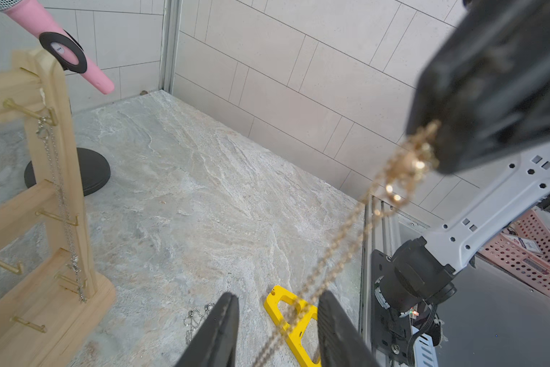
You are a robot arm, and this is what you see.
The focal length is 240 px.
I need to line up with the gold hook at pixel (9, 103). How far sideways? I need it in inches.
6.1 inches left.

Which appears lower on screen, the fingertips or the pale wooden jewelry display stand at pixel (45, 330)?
The pale wooden jewelry display stand at pixel (45, 330) is lower in the 2D image.

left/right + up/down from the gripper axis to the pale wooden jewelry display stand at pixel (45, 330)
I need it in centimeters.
The gripper should go 23.6 centimeters left and 16.3 centimeters down.

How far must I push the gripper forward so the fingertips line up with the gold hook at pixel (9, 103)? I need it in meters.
Something like 0.076 meters.

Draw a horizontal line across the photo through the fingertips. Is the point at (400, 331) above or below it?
The point at (400, 331) appears below the fingertips in the photo.

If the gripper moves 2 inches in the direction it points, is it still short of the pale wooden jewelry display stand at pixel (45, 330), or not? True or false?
True.

